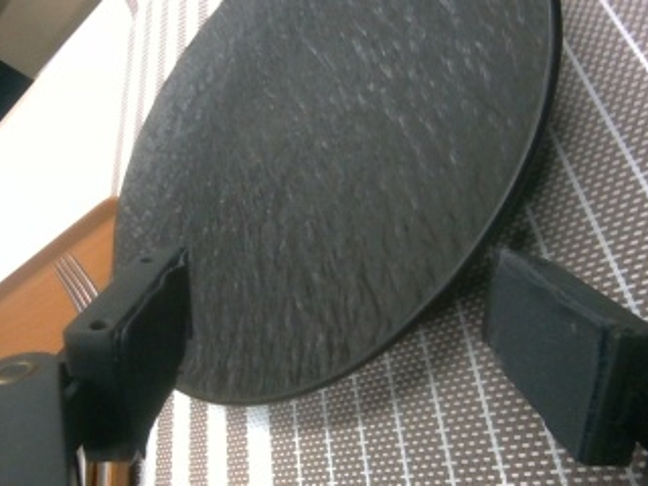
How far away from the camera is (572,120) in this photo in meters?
0.126

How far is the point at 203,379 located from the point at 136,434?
8.3cm

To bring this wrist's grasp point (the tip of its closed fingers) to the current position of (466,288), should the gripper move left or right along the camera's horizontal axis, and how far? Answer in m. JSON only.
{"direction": "right", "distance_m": 0.039}

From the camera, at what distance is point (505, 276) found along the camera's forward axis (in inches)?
3.66

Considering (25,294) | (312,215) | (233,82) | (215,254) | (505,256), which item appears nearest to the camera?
(505,256)

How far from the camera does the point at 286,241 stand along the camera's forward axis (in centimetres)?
16.4

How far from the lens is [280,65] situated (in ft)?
0.662

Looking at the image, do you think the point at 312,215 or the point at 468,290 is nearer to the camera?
the point at 468,290

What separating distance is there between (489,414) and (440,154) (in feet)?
0.235

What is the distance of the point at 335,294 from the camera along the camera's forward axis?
13.8 centimetres

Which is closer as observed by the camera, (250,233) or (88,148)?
(250,233)

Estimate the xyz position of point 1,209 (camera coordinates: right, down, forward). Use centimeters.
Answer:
(-34.6, -3.6, 44.7)

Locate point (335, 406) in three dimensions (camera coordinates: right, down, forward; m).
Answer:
(0.003, 0.053, 0.143)

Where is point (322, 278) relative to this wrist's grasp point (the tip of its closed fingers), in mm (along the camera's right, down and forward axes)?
(-2, 5, 33)

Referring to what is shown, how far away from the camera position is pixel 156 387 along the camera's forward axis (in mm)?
79

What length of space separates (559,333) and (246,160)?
0.152m

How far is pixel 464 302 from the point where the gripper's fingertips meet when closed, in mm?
42

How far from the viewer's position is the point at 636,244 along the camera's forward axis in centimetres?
10.7

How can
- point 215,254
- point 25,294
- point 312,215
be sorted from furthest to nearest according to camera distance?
point 25,294
point 215,254
point 312,215

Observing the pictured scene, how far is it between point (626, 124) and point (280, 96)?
0.130m

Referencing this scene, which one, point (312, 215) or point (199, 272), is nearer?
point (312, 215)

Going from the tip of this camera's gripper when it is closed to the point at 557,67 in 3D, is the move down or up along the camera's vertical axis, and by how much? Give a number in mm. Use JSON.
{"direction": "up", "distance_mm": 49}

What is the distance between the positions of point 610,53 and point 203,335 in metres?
0.158

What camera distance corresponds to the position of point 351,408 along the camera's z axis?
13.9 centimetres

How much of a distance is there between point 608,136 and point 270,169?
0.117 m

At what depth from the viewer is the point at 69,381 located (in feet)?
0.211

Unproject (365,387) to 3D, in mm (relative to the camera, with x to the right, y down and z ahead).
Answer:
(13, 45, 138)
